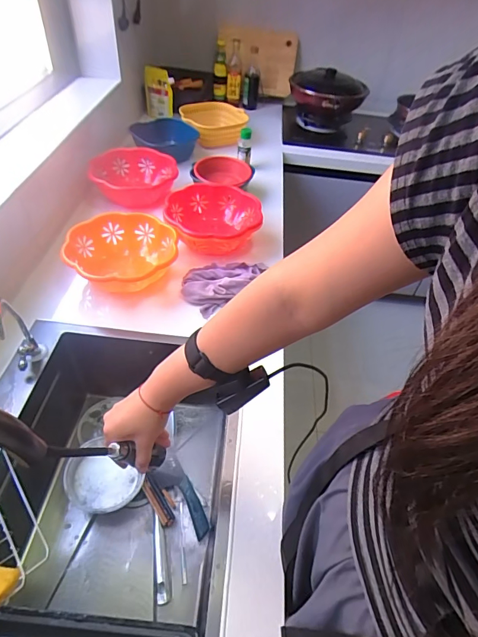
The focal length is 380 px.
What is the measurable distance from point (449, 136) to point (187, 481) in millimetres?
754

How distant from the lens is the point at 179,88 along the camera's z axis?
1.66 meters

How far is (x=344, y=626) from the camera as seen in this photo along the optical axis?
11.99 inches

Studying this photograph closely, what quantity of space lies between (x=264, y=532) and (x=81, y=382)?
21.60 inches

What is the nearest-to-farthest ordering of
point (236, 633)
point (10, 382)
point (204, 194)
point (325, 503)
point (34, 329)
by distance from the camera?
point (325, 503)
point (236, 633)
point (10, 382)
point (34, 329)
point (204, 194)

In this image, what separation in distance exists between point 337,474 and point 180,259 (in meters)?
0.69

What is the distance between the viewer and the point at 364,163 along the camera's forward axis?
1540 mm

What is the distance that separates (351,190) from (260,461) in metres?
1.27

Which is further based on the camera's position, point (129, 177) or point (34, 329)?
point (129, 177)

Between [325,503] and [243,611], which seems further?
[243,611]

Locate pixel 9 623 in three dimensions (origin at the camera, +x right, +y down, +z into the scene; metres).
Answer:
(-0.284, 0.377, 0.476)

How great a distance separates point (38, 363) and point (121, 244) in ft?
1.16

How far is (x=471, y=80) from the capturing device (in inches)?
7.96

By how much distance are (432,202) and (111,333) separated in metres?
0.69

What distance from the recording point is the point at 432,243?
0.25 m

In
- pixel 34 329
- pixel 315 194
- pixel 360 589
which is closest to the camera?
pixel 360 589

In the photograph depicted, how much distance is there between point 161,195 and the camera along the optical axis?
1098mm

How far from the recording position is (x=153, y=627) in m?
0.49

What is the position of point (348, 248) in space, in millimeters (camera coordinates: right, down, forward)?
(85, -54, 298)

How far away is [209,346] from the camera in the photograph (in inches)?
17.03

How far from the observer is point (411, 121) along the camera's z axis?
237mm

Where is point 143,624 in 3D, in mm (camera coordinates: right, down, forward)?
(-121, 389, 489)

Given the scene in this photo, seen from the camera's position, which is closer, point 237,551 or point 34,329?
point 237,551
